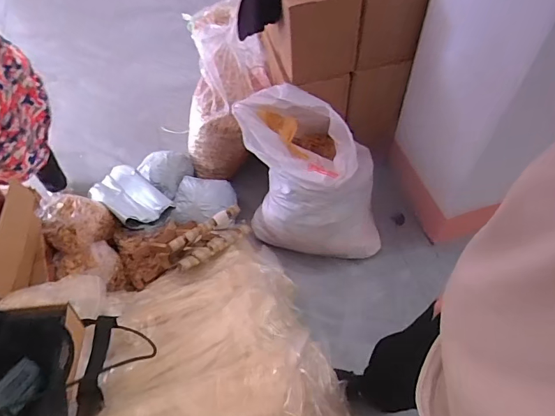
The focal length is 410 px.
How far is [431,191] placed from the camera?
1661 millimetres

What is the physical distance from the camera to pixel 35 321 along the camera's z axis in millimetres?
660

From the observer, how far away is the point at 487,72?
1412mm

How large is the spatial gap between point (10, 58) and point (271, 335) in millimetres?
1105

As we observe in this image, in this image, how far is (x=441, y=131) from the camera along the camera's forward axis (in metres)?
1.59

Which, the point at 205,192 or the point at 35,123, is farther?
the point at 205,192

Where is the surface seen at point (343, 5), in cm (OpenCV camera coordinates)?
(18.5, -57.1, 115.2)

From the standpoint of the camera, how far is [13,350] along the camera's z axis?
63.8 centimetres

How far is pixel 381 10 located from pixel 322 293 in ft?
3.15

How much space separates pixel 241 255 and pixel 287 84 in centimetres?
56.2

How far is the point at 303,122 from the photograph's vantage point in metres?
1.40

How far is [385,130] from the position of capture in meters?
1.59

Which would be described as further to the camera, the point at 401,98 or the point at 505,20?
the point at 401,98

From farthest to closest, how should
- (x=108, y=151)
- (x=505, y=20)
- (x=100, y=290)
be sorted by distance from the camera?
1. (x=108, y=151)
2. (x=505, y=20)
3. (x=100, y=290)

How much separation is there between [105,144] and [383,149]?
1341mm

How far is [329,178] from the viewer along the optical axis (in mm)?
1310

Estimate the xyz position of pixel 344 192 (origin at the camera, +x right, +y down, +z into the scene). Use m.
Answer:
(0.229, -0.054, 1.391)

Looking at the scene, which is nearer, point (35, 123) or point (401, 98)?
point (35, 123)

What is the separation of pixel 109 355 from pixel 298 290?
0.80 m

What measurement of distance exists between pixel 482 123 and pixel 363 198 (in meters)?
0.56

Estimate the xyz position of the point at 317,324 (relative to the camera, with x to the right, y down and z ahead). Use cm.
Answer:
(14.3, 41.2, 143.6)

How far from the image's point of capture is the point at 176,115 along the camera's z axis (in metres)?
2.16

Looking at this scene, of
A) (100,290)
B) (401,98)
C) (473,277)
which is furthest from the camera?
(401,98)
